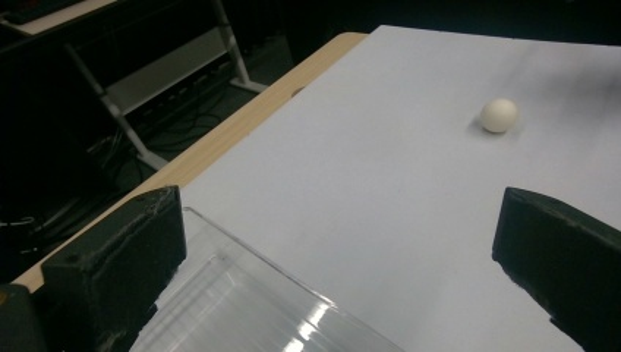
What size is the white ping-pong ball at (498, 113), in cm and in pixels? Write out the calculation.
True size ≈ 3.6 cm
Opposite edges: (488, 103), (510, 126)
Apparent size = sqrt((510 - 488)^2 + (126 - 103)^2) = 32 px
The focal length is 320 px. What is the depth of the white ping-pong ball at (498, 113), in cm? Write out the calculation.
Distance = focal length * true size / apparent size = 320 * 3.6 / 32 = 36.0 cm
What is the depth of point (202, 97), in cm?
207.2
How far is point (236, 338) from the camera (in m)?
0.271
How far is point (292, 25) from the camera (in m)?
1.406
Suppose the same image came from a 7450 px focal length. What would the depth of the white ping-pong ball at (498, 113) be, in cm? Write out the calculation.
Distance = focal length * true size / apparent size = 7450 * 3.6 / 32 = 838.1 cm
